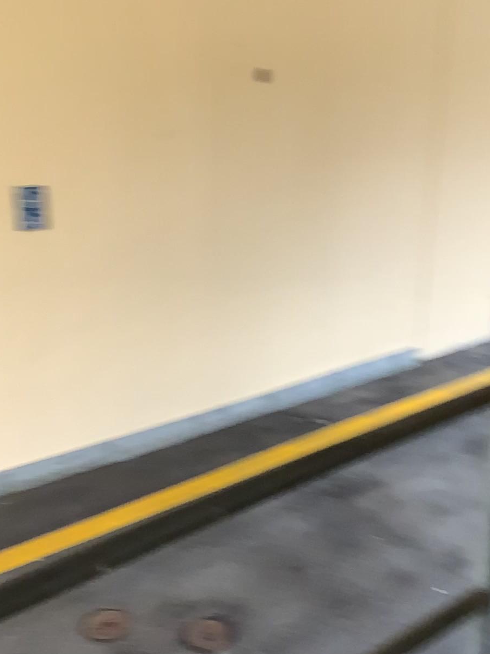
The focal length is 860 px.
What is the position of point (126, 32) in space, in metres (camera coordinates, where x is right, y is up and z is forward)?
(-0.61, 1.51, 4.46)

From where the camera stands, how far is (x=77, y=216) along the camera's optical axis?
4.59 meters

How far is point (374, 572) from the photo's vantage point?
13.5 feet

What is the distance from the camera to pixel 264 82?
4.93 metres

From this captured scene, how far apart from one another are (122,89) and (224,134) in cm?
65

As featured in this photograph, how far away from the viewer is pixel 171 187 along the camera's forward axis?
4.83 m

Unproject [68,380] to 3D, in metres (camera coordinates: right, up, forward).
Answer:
(-0.98, -0.29, 4.82)

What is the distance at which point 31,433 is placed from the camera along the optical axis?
4791mm

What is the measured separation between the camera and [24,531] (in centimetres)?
449

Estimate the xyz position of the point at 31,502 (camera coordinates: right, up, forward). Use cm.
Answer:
(-114, -94, 466)

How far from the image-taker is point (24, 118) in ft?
14.1

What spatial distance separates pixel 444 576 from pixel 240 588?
0.96 metres

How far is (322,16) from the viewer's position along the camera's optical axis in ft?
16.3

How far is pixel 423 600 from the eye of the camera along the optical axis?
3.86 meters
